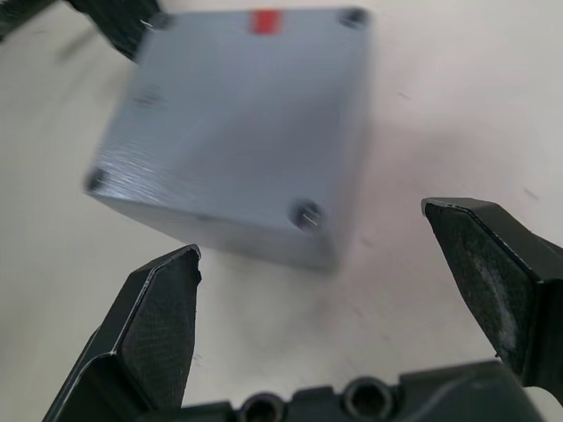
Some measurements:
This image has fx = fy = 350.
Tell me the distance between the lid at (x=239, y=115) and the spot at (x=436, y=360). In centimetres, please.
I get 10 centimetres.
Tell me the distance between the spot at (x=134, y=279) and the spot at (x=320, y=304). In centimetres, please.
I get 7 centimetres.
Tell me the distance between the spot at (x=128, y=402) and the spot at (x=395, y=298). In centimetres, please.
I get 9 centimetres.
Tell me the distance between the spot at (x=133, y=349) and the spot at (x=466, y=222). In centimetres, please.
I get 8 centimetres.
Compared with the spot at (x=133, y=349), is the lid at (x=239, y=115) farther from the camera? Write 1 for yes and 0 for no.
1
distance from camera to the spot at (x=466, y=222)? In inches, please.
Looks like 3 inches.
